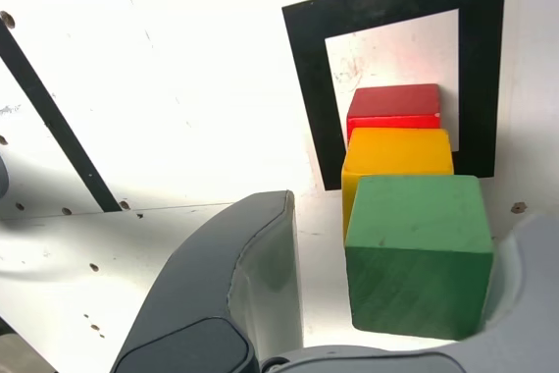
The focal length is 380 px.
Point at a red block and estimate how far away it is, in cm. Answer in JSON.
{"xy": [392, 106], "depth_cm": 17.3}
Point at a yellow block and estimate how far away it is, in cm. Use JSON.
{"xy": [421, 151], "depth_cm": 14.9}
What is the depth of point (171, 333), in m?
0.073
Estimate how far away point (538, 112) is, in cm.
18.6
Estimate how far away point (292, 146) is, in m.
0.232
